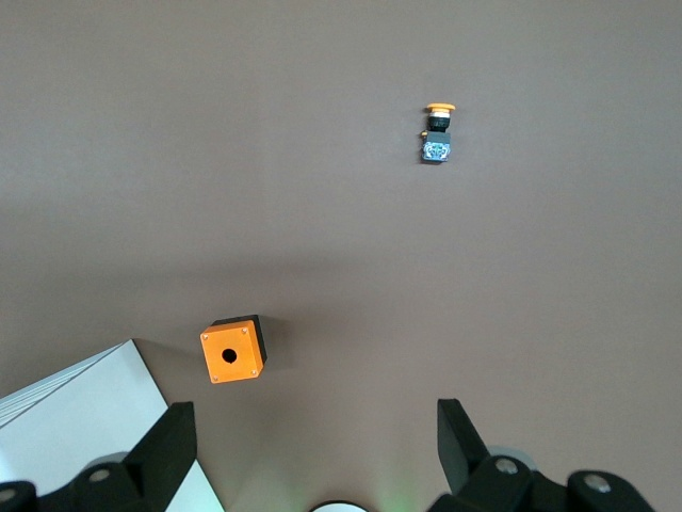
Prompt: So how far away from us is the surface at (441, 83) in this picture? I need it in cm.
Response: 58.1 cm.

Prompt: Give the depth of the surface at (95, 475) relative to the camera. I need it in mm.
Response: 103 mm.

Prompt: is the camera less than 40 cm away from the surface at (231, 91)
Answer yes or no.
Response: No.

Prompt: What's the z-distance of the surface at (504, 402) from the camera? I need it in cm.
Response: 65.9 cm.

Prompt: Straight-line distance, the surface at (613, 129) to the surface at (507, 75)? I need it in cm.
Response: 17.1 cm.

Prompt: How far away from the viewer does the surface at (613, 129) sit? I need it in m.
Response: 0.583 m.

